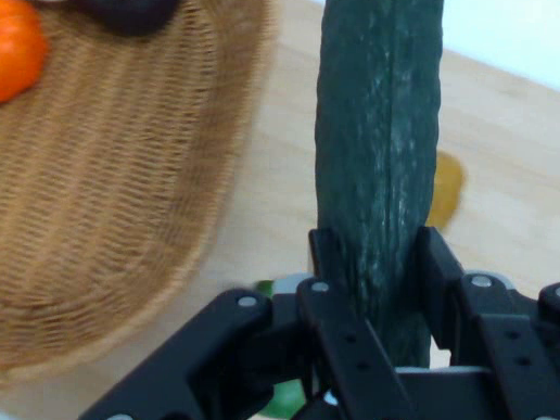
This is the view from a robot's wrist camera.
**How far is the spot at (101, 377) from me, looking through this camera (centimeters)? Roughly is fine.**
The depth is 41 centimeters.

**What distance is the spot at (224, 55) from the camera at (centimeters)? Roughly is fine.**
Around 47 centimeters.

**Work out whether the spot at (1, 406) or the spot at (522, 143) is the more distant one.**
The spot at (522, 143) is deeper.

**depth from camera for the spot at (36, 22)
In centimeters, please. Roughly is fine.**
About 46 centimeters from the camera.

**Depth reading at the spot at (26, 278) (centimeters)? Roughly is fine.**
Maybe 42 centimeters.

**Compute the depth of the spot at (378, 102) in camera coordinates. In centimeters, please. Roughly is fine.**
About 18 centimeters from the camera.

